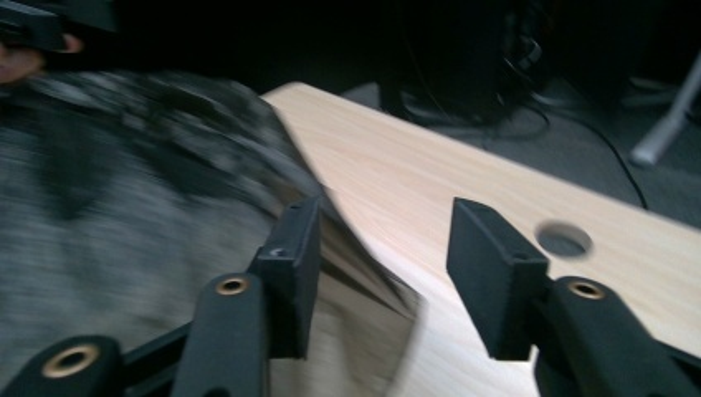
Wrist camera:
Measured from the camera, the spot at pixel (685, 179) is 131.3cm away.
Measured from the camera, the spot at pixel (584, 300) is 6.0cm away.
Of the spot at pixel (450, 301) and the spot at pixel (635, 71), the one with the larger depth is the spot at pixel (635, 71).
